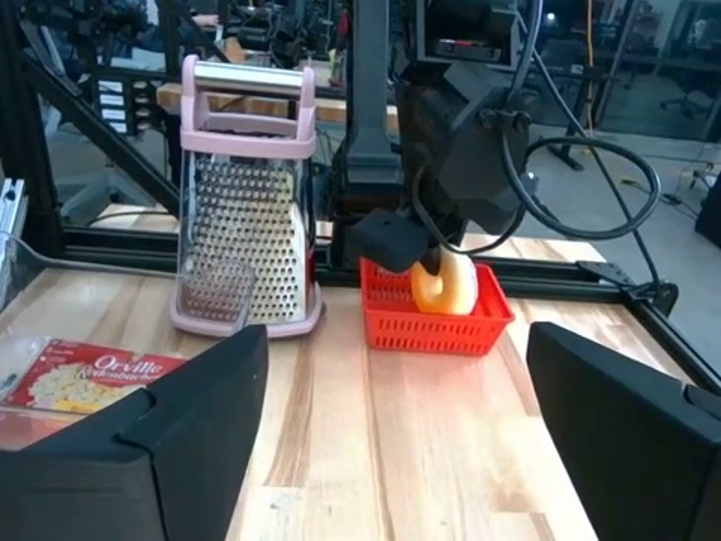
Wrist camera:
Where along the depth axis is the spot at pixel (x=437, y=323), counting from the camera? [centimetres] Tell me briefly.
The camera sees the spot at pixel (x=437, y=323) at a depth of 49.8 cm.
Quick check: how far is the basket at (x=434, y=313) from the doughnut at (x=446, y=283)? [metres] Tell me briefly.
The distance of the basket at (x=434, y=313) from the doughnut at (x=446, y=283) is about 0.037 m.
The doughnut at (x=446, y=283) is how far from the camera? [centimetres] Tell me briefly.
The estimated depth of the doughnut at (x=446, y=283) from the camera is 49.1 cm.
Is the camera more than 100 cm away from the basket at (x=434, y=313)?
Nope.
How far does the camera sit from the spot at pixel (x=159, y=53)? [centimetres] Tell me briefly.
The distance between the lens and the spot at pixel (x=159, y=53) is 176.4 cm.
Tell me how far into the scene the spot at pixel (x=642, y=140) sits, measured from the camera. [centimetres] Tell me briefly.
The spot at pixel (x=642, y=140) has a depth from the camera of 477.4 cm.
